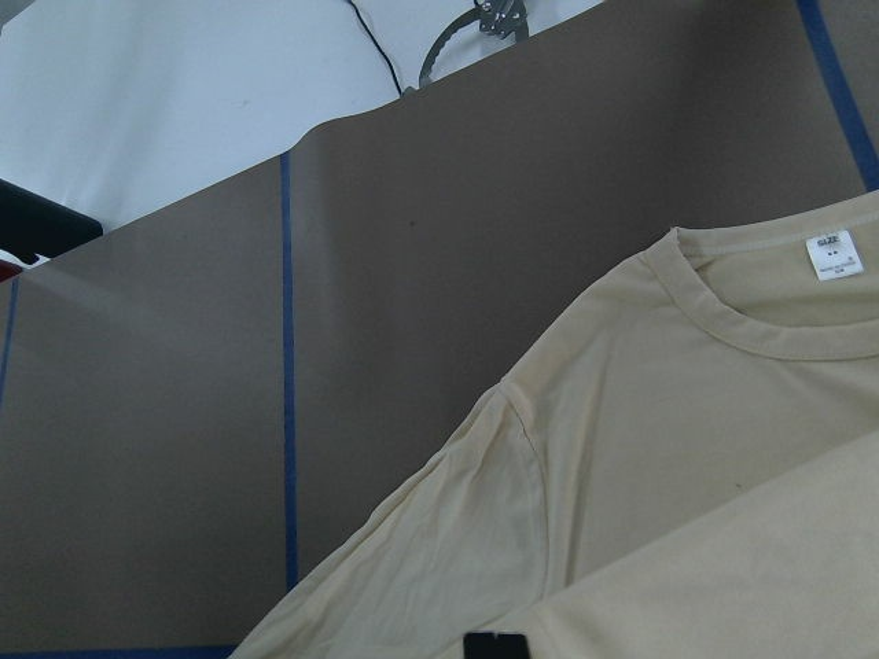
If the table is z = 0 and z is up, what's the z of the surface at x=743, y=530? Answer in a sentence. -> Its height is 0.094 metres.
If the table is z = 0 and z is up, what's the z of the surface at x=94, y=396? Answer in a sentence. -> It's 0.000 metres up.
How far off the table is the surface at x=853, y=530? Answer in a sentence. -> It's 0.060 metres up.
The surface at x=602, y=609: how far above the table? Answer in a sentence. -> It's 0.156 metres up.
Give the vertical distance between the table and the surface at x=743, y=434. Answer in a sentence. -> It's 0.000 metres up.
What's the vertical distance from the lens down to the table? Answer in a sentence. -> The camera is at 0.370 metres.
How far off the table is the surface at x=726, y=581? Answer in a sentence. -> Its height is 0.110 metres.
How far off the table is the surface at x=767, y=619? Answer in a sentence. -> Its height is 0.102 metres.
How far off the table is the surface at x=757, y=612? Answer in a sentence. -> It's 0.104 metres up.
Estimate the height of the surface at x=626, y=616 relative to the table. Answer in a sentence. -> Its height is 0.149 metres.
